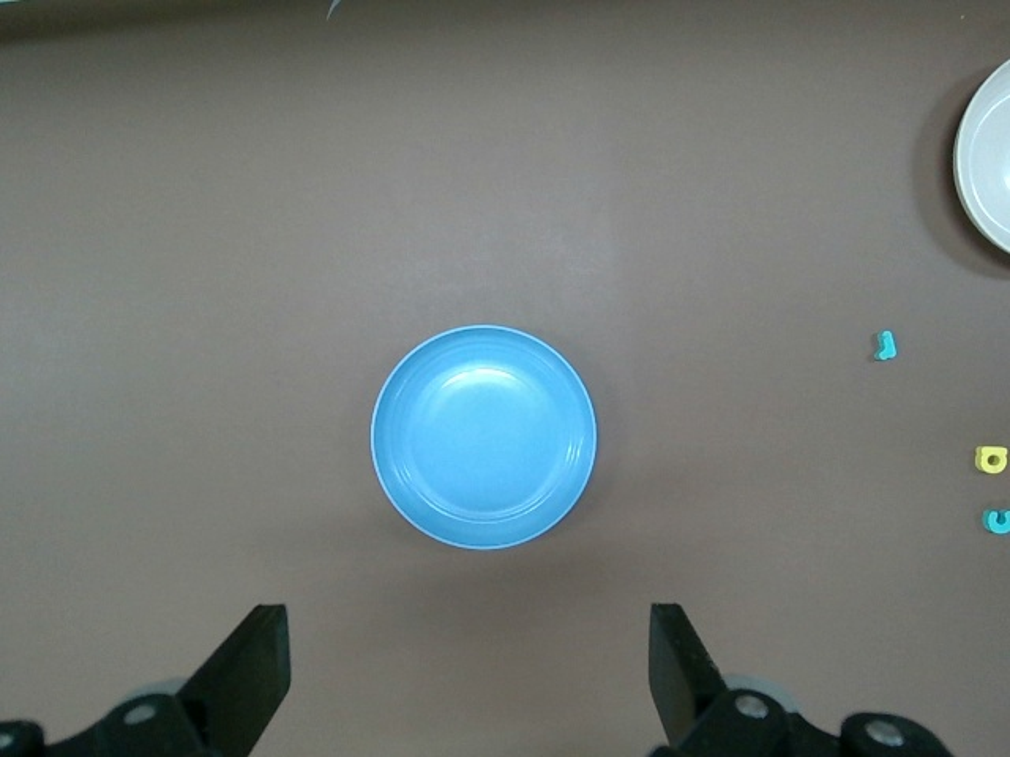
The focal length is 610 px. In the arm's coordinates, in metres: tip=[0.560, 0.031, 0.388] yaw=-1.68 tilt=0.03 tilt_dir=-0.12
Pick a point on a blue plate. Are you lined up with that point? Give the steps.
Blue plate: at (482, 421)
Spot straight below the gripper: (499, 428)
Gap right in the image ≈ -0.016 m
Gap up in the image ≈ 0.006 m
Image right, in the arm's axes = (cos(yaw), sin(yaw)) = (cos(-1.68), sin(-1.68)) = (-0.109, -0.994)
Image up, in the arm's axes = (-sin(yaw), cos(yaw)) = (0.994, -0.109)
Move = gap right · image right + gap up · image up = -0.016 · (-0.109, -0.994) + 0.006 · (0.994, -0.109) = (0.008, 0.015) m
Target = tip + move = (0.560, 0.031) + (0.008, 0.015) = (0.568, 0.046) m
Distance to move = √(0.008² + 0.015²) = 0.017 m
Lined up (within 0.02 m)? 0.017 < 0.02, so yes
